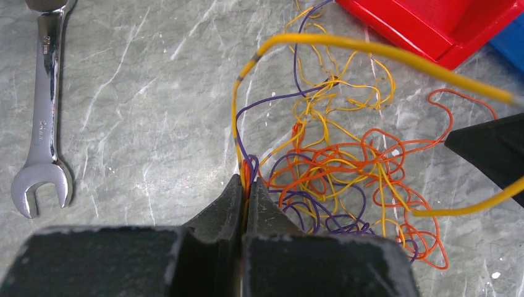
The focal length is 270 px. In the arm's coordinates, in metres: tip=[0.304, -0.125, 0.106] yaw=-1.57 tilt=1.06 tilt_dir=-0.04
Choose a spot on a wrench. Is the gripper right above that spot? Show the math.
Wrench: at (44, 169)
Spot straight below the gripper: (247, 186)
Gap right in the image ≈ -0.174 m
Gap up in the image ≈ 0.012 m
Image right, in the arm's axes = (cos(yaw), sin(yaw)) = (cos(-1.57), sin(-1.57)) = (0.001, -1.000)
Image up, in the arm's axes = (-sin(yaw), cos(yaw)) = (1.000, 0.001)
Move = gap right × image right + gap up × image up = -0.174 × (0.001, -1.000) + 0.012 × (1.000, 0.001) = (0.012, 0.174) m
New position = tip + move = (0.304, -0.125) + (0.012, 0.174) = (0.316, 0.049) m
Distance to move = √(0.012² + 0.174²) = 0.174 m
Lined up (within 0.02 m)? 0.174 ≥ 0.02, so no
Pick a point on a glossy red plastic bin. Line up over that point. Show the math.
Glossy red plastic bin: at (426, 34)
Spot straight below the gripper: (247, 186)
Gap right in the image ≈ 0.148 m
Gap up in the image ≈ 0.127 m
Image right, in the arm's axes = (cos(yaw), sin(yaw)) = (cos(-1.57), sin(-1.57)) = (0.001, -1.000)
Image up, in the arm's axes = (-sin(yaw), cos(yaw)) = (1.000, 0.001)
Move = gap right × image right + gap up × image up = 0.148 × (0.001, -1.000) + 0.127 × (1.000, 0.001) = (0.127, -0.148) m
New position = tip + move = (0.304, -0.125) + (0.127, -0.148) = (0.431, -0.273) m
Distance to move = √(0.127² + (-0.148)²) = 0.195 m
Lined up before moving (within 0.02 m)? 0.195 ≥ 0.02, so no
